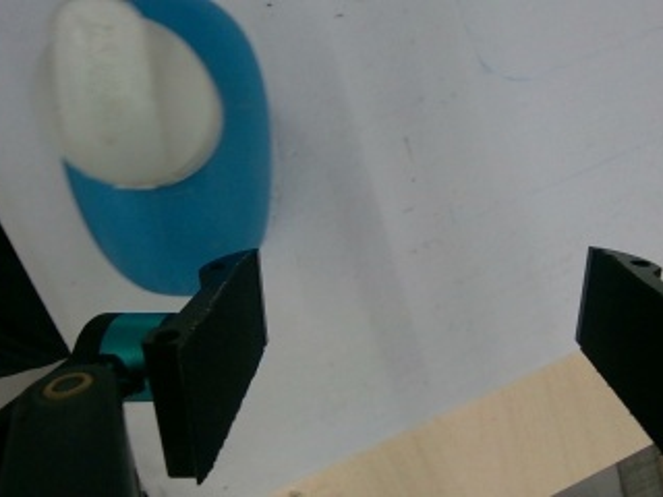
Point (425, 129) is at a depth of 11.3 inches.
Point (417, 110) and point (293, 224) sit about 4.3 inches from each other.
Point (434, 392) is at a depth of 12.2 inches.
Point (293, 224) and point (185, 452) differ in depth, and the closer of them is point (185, 452).
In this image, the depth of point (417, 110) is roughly 11.2 inches.
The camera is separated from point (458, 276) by 11.9 inches.
